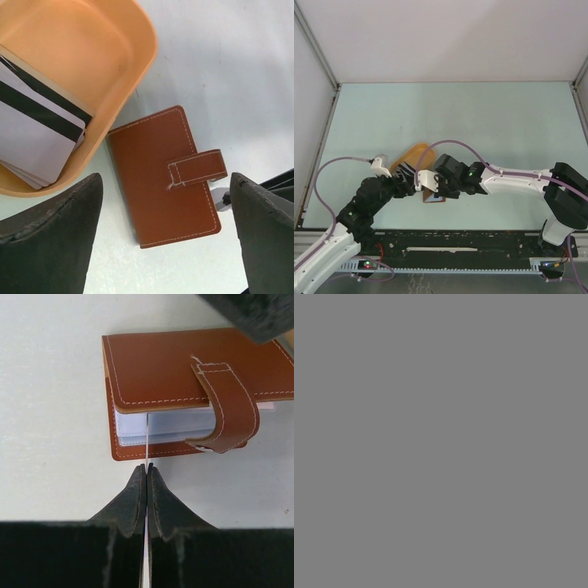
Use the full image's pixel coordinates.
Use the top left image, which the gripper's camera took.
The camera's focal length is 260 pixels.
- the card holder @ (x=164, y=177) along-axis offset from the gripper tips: 34 millimetres
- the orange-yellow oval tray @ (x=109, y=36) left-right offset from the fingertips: left 55 millimetres
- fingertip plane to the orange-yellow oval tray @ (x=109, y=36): 163 millimetres
